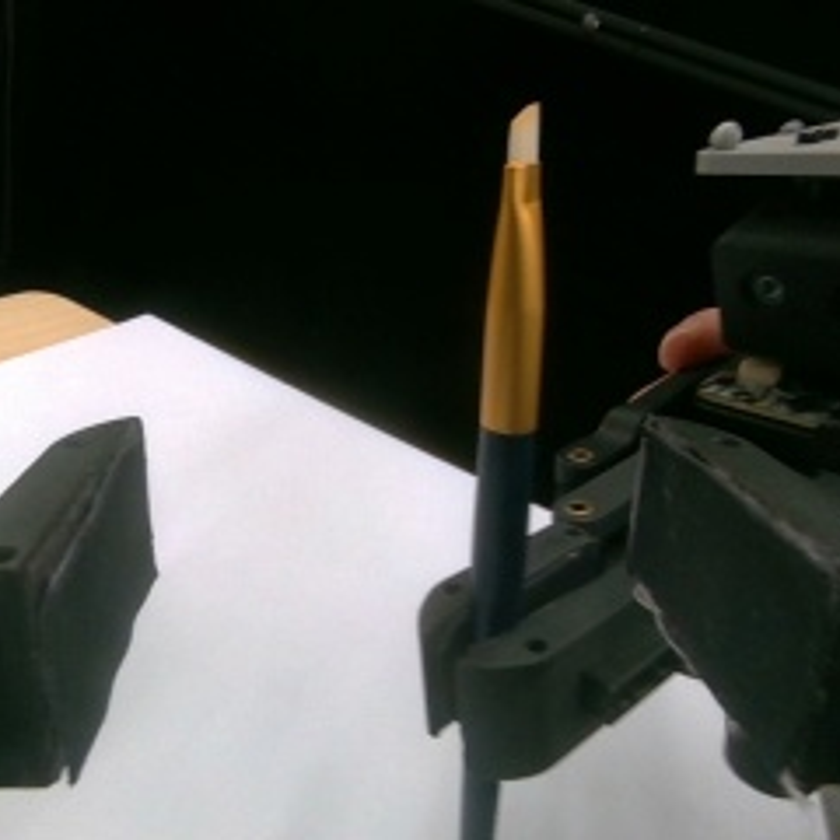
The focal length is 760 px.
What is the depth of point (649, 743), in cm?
35.1
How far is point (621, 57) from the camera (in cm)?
98.6
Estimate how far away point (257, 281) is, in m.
1.308
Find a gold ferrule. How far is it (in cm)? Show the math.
Pixel: (516, 274)
Edges: (508, 432), (523, 167)
Apparent span = sqrt((523 - 508)^2 + (432 - 167)^2) = 265 px
Real span: about 3.5 cm
Depth = focal length * real span / apparent span = 760 * 3.5 / 265 = 10.0 cm
